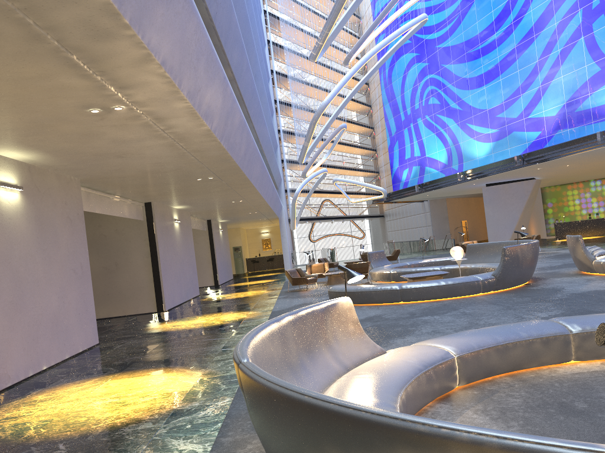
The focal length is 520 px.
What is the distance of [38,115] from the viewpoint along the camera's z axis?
6294 mm

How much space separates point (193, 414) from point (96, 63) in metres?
3.50

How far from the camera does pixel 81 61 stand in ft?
16.0

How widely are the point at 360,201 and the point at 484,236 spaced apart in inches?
698

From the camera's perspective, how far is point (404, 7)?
23.9m

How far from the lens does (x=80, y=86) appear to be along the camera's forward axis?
546 cm

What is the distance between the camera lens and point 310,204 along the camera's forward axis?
4795 cm

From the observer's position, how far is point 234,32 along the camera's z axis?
38.8ft

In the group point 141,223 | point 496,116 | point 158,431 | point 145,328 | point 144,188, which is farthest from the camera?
point 496,116

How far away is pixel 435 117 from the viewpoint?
35.3 meters

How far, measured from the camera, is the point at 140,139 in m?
8.09

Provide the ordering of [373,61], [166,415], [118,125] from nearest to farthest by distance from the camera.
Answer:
[166,415] < [118,125] < [373,61]

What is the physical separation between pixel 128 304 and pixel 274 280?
10317 mm

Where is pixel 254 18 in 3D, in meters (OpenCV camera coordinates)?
(-2.13, -10.00, 23.15)

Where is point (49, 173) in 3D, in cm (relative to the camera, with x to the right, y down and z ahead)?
(-460, -130, 952)

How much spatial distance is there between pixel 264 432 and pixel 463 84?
33.1m

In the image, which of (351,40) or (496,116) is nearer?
(496,116)

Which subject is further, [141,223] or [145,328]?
[141,223]

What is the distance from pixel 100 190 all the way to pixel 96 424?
339 inches

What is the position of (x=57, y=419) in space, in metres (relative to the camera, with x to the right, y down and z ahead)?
(-2.61, 1.87, 5.58)

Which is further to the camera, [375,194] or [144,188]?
[375,194]

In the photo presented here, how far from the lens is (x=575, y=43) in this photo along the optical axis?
2395 centimetres

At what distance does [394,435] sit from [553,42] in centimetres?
2827
